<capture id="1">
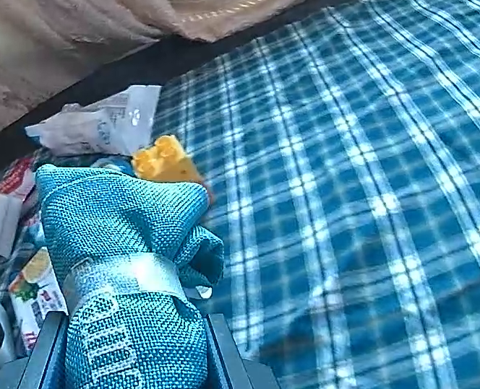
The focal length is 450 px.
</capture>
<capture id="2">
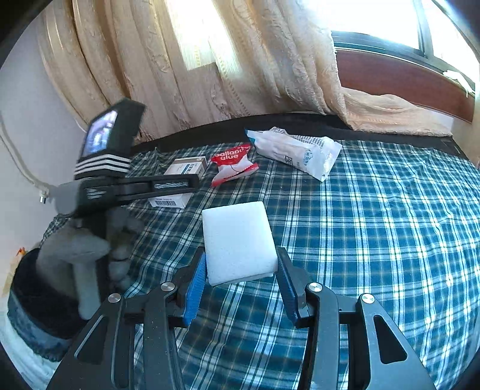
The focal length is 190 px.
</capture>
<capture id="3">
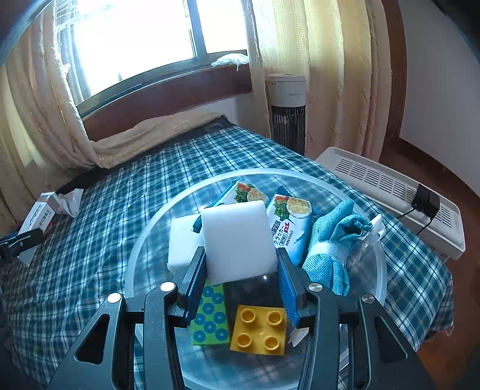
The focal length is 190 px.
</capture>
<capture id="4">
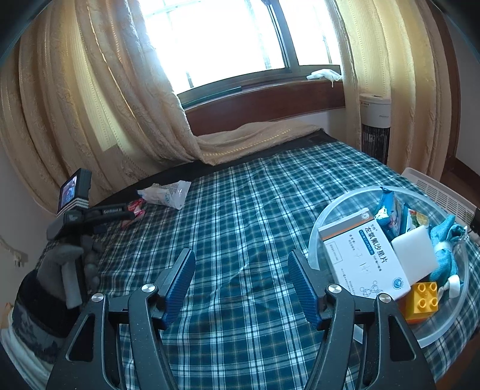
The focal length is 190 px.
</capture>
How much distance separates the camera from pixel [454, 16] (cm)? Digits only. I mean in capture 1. 30.4
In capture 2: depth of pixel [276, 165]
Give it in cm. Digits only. 26.8
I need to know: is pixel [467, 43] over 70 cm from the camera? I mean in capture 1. no
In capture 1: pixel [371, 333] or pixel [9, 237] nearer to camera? pixel [371, 333]
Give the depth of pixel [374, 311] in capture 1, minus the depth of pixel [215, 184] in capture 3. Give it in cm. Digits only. -4.6
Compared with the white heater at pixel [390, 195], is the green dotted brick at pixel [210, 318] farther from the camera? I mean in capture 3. no
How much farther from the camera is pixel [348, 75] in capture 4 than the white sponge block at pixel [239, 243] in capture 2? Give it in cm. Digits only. 27.5
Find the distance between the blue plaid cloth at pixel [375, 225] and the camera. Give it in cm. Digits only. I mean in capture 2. 15.9
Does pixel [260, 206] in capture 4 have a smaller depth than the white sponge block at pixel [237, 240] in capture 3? no
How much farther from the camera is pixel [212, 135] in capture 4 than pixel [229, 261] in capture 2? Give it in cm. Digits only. 39.9
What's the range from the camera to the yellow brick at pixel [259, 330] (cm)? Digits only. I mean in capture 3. 8.9
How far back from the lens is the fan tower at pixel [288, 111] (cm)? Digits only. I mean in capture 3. 50.1
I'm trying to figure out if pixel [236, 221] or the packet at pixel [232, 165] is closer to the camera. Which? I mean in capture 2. pixel [236, 221]
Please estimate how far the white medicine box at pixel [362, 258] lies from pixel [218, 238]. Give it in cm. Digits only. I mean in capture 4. 20.2
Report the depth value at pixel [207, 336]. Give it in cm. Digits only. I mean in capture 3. 10.9
